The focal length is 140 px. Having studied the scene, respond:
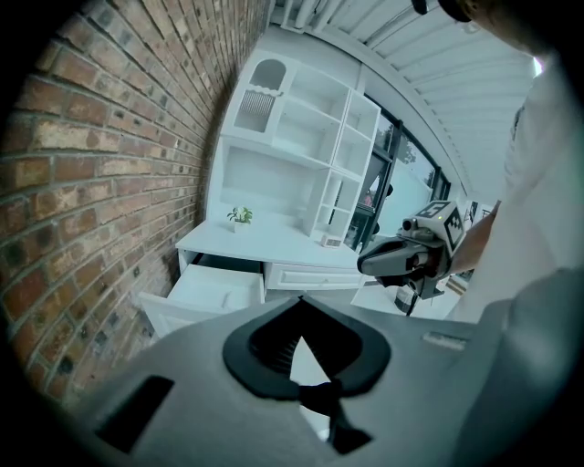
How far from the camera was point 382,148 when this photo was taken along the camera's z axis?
158.5 cm

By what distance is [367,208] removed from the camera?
5.740 feet

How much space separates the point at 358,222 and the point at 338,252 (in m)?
1.265

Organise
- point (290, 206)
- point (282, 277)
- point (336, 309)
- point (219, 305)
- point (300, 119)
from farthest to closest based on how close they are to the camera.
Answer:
point (290, 206) → point (300, 119) → point (282, 277) → point (219, 305) → point (336, 309)

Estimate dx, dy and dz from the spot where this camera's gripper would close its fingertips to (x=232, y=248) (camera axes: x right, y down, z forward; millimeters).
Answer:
(-267, 16, 434)

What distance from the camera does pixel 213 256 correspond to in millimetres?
767

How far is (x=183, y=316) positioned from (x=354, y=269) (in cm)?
76.1

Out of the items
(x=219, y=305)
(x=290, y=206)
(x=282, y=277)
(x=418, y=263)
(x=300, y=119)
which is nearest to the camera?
(x=418, y=263)

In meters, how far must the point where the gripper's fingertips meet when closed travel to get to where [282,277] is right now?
0.523

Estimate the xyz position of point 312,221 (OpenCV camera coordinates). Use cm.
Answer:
(12.9, -7.8, 96.7)

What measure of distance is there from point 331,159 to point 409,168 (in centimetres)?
196.3

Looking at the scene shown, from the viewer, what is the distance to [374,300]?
5.250ft

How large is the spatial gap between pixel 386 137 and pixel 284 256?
223.1 cm

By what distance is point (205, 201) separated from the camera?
98.8 centimetres

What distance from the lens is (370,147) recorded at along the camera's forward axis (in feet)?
2.763

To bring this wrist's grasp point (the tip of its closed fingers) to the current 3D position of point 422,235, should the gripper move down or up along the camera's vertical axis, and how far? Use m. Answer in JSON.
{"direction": "up", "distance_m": 0.047}

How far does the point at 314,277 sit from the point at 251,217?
45.3 cm

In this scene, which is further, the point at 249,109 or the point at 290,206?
the point at 290,206

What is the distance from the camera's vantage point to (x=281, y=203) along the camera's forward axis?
1121mm

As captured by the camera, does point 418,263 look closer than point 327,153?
Yes

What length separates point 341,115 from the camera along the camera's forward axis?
0.729 meters

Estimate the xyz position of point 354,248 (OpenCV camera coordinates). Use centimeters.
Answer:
(92.9, 25.5, 201.9)

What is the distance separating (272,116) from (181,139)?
491 mm

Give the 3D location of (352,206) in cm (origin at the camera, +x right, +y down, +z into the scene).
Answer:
(43.6, -19.1, 97.5)

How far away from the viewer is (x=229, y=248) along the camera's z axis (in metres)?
0.539

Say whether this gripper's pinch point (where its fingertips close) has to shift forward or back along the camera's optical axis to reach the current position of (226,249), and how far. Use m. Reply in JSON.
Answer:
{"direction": "forward", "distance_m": 0.415}

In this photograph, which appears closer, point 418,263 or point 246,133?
point 418,263
